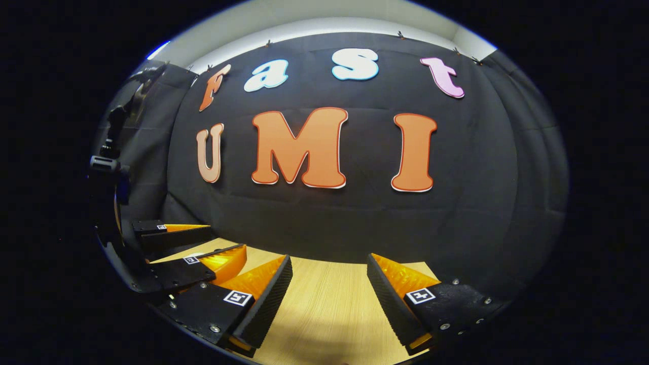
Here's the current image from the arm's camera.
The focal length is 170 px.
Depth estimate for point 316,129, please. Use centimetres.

about 51.2 cm

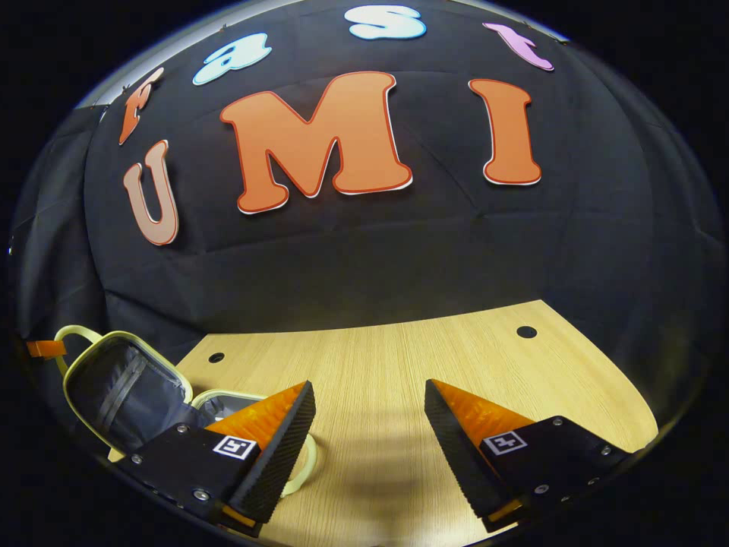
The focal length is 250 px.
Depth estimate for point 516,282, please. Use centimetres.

about 56.1 cm

